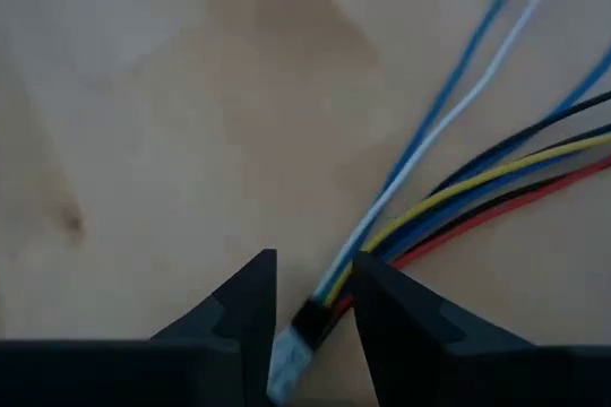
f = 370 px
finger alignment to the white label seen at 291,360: Left: 1 cm / down: 3 cm.
